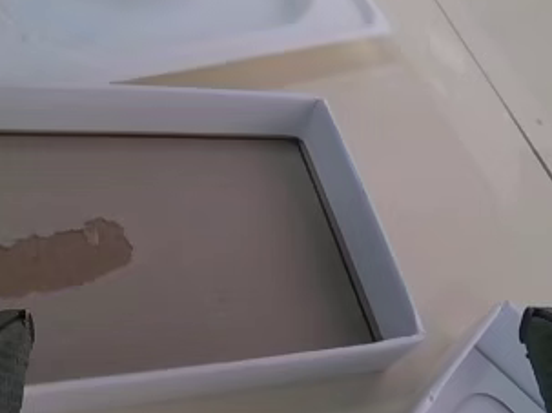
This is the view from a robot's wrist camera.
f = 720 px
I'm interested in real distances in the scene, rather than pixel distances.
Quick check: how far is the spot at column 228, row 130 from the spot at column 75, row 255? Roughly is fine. 8 cm
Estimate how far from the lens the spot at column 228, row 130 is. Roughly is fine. 25 cm
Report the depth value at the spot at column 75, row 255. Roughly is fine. 20 cm
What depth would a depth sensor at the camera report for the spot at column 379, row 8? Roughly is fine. 36 cm
